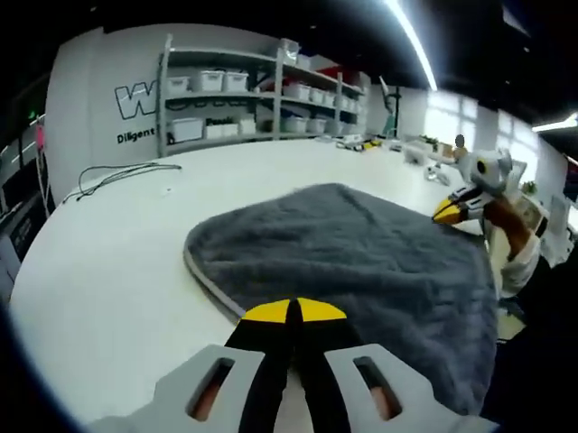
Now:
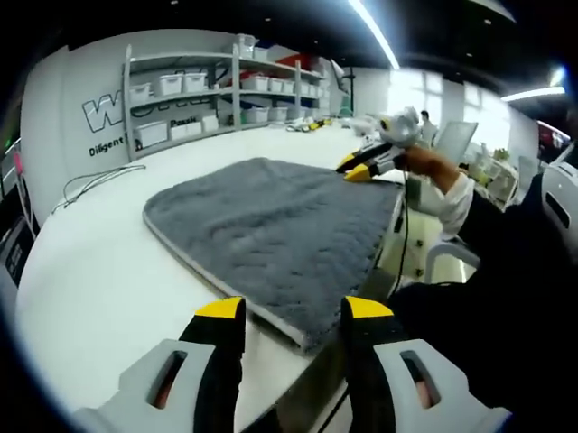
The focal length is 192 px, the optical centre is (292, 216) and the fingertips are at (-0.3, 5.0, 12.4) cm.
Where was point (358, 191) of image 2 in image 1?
[462, 248]
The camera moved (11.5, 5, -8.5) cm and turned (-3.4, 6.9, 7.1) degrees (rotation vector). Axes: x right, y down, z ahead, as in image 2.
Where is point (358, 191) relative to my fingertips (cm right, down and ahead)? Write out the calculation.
In image 1: (462, 248)
Lens distortion: too large to triangulate
Depth by eye ≈ 30.8 cm
Right of the camera ≈ 11.2 cm
Down from the camera ≈ -4.2 cm
Offset = (right, down, depth) − fingertips = (11.2, -4.2, 30.8) − (-0.3, 5.0, 12.4) = (11.5, -9.2, 18.4) cm
Is that point where the fingertips would close? no
